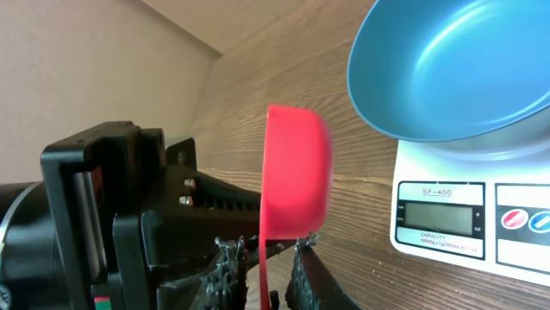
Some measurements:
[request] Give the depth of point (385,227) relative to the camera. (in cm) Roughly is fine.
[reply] 28 centimeters
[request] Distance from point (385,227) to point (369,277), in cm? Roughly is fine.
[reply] 5 centimeters
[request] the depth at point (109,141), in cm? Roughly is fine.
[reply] 11 centimeters
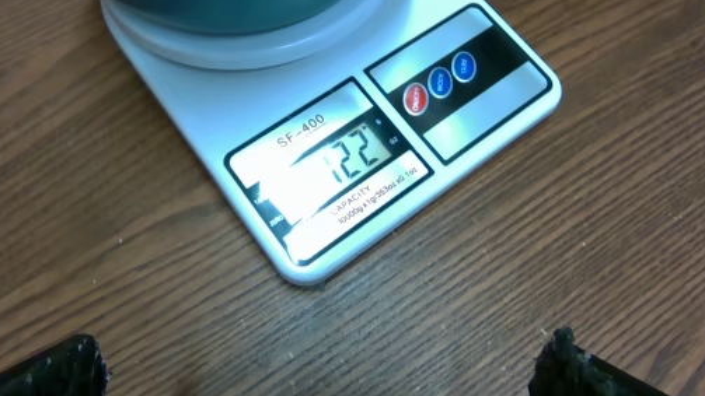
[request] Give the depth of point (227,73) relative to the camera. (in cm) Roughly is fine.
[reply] 20 centimeters
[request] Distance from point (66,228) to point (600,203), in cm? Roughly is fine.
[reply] 23 centimeters
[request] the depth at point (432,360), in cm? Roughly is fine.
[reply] 17 centimeters
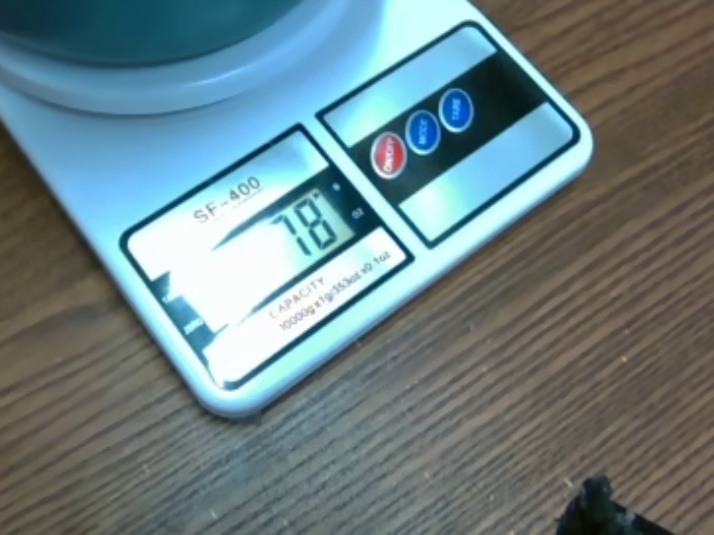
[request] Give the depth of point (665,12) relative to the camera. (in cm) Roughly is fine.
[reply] 27 centimeters
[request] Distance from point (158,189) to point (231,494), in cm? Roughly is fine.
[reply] 9 centimeters
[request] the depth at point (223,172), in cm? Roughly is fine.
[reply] 19 centimeters
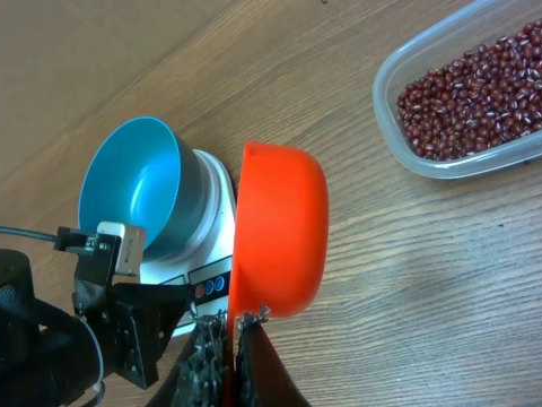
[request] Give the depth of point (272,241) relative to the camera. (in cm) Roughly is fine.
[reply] 11 centimeters
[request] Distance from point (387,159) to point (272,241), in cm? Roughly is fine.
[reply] 28 centimeters
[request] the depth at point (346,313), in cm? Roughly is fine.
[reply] 34 centimeters
